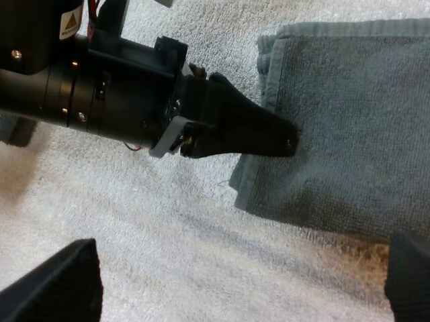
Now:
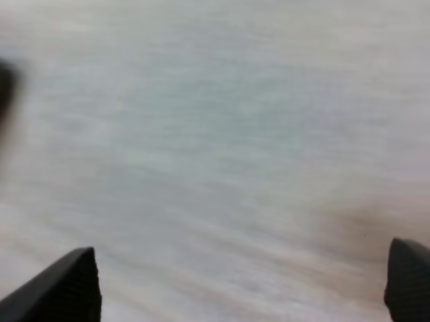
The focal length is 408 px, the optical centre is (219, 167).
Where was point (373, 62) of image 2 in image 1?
out of view
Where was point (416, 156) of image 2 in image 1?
out of view
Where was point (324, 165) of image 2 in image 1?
out of view
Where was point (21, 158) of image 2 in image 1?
hidden
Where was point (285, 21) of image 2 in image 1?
out of view
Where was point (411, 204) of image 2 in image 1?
out of view
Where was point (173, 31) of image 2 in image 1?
out of view
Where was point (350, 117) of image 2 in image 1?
out of view
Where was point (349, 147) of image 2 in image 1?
out of view
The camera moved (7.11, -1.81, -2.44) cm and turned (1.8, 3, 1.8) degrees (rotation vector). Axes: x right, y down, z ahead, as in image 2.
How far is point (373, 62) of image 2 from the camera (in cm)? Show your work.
In image 1: out of view, so can't triangulate
Depth by eye ≈ 29.0 cm
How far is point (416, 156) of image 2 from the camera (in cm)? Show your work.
In image 1: out of view, so can't triangulate
Depth by eye ≈ 26.7 cm
